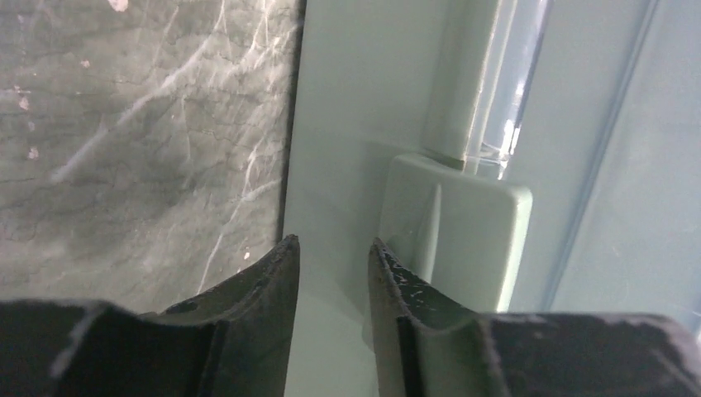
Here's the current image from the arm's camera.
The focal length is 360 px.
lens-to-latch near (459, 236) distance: 4.7 inches
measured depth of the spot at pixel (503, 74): 4.9 inches
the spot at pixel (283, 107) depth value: 7.8 inches
